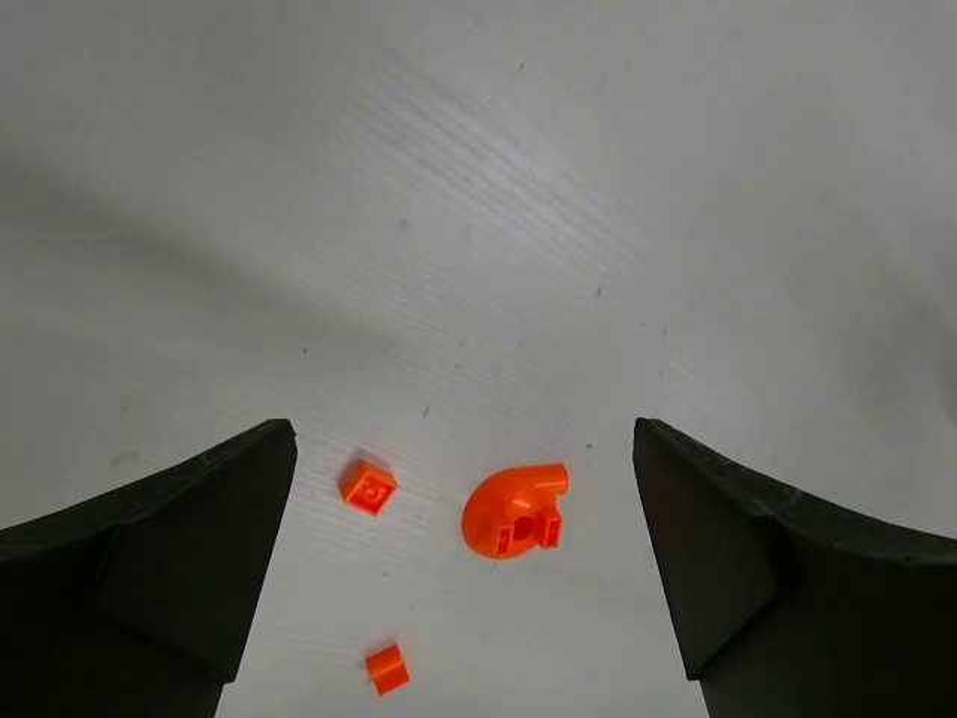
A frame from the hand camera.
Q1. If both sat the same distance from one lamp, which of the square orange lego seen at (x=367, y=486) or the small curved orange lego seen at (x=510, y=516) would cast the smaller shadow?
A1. the square orange lego

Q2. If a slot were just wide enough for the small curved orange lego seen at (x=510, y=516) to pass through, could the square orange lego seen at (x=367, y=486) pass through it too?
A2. yes

